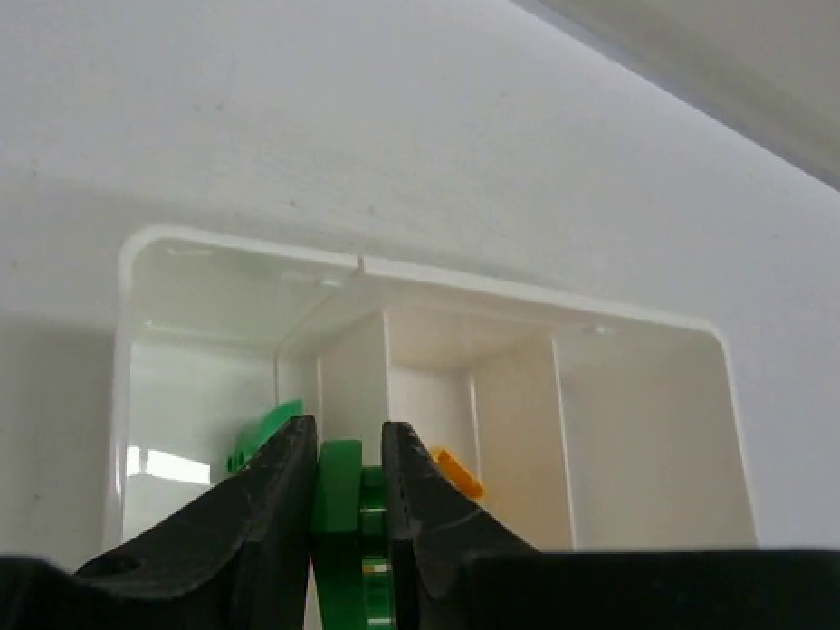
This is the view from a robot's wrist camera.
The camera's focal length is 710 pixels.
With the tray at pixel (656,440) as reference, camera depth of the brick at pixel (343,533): closer.
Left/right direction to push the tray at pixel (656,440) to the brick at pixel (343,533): left.
